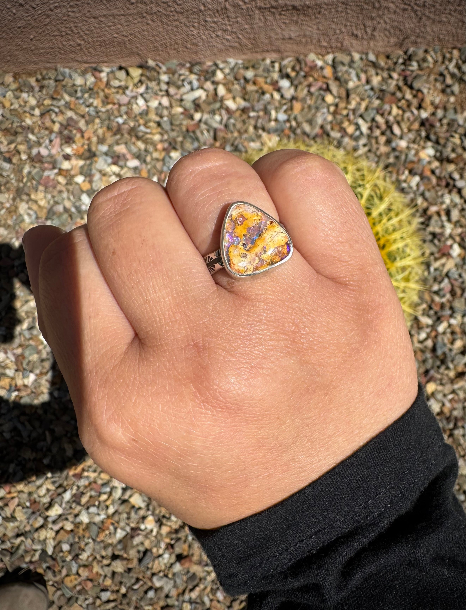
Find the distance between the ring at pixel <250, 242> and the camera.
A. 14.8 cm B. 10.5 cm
A
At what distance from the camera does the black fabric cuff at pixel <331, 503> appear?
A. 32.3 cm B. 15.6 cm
B
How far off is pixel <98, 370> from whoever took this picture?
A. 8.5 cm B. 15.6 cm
B
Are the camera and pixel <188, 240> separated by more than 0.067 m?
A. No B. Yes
B
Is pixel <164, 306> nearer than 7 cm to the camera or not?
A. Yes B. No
B
